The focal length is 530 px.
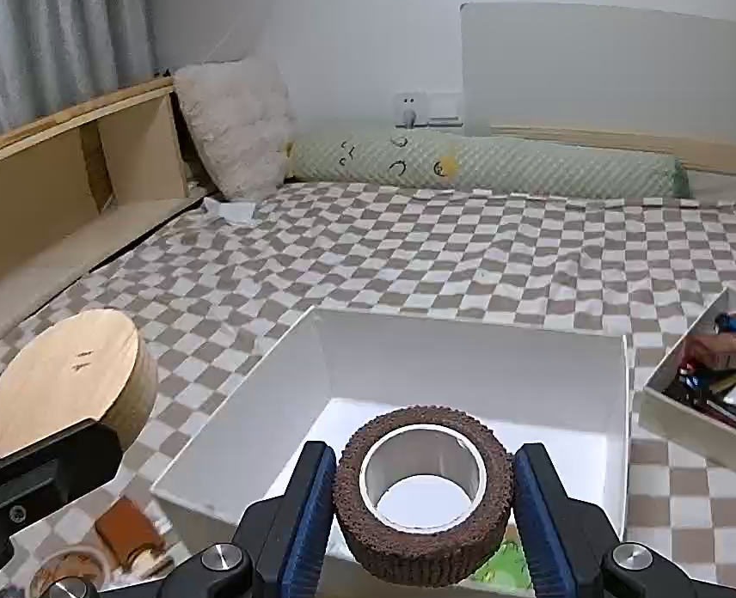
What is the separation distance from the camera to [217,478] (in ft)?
1.32

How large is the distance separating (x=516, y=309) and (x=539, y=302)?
1.46 inches

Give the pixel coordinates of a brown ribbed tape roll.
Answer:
[426, 496]

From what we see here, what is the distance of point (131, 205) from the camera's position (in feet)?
3.90

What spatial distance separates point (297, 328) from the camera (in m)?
0.51

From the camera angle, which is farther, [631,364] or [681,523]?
[631,364]

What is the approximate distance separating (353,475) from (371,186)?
3.465 ft

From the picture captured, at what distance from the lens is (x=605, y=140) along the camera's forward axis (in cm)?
107.7

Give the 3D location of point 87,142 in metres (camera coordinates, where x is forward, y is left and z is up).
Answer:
(1.119, 0.686, 0.380)

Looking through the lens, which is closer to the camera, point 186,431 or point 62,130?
point 186,431

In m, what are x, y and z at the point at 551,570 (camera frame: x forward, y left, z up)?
(0.076, -0.030, -0.045)

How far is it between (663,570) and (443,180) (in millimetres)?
1110

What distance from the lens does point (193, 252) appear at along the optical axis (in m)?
0.95

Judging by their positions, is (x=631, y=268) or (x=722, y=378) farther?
(x=631, y=268)

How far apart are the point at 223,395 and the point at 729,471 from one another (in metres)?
0.56

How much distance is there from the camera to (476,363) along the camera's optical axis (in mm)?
486

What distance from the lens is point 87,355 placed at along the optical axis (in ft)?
0.51

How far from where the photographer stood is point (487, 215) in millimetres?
967
